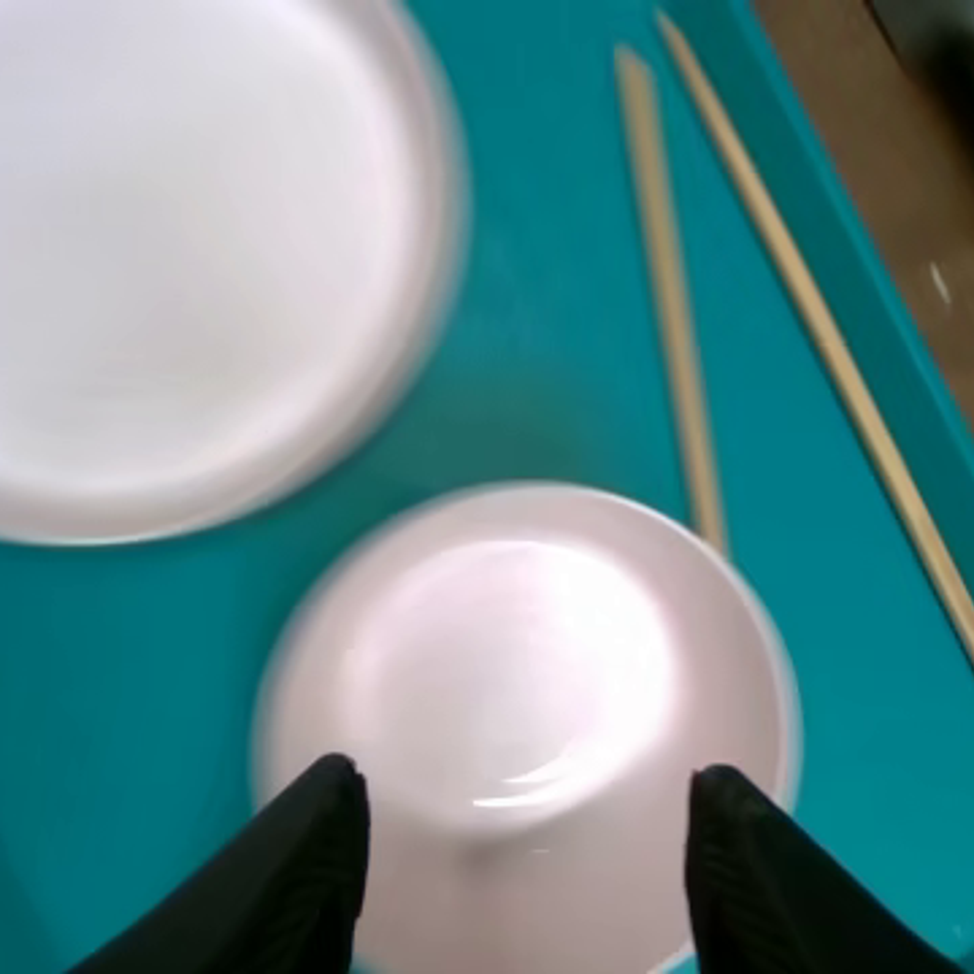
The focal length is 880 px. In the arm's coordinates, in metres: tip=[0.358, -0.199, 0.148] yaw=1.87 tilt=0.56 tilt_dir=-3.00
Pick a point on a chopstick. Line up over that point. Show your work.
Chopstick: pixel (639, 98)
Going straight down, the gripper lands at: (474, 665)
Offset right in the image ≈ 0.046 m
Offset up in the image ≈ 0.166 m
Image right, in the arm's axes = (cos(yaw), sin(yaw)) = (cos(1.87), sin(1.87)) = (-0.295, 0.956)
Image up, in the arm's axes = (-sin(yaw), cos(yaw)) = (-0.956, -0.295)
Move = offset right · image right + offset up · image up = 0.046 · (-0.295, 0.956) + 0.166 · (-0.956, -0.295) = (-0.172, -0.005) m
New position = tip + move = (0.358, -0.199) + (-0.172, -0.005) = (0.186, -0.204) m
Length of the move = √((-0.172)² + (-0.005)²) = 0.172 m
Lined up already (within 0.02 m)? 0.172 ≥ 0.02, so no
